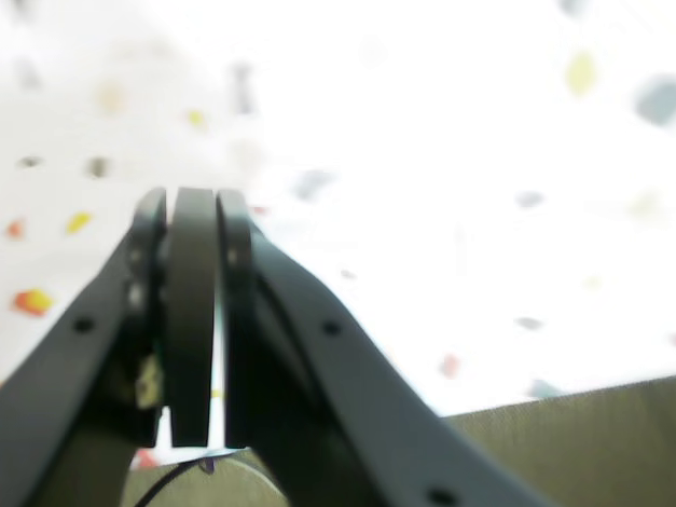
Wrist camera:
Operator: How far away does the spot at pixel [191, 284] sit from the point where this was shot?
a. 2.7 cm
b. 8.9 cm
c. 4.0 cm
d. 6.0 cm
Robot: b.
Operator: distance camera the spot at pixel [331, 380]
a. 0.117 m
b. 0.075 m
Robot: b.
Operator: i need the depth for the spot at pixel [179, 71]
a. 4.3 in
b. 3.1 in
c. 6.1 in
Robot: c.
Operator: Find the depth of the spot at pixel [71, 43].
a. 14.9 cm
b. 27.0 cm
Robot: a.
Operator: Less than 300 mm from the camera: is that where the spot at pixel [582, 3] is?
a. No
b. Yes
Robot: b.
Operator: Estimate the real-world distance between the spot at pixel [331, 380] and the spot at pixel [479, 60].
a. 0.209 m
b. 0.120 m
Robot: b.
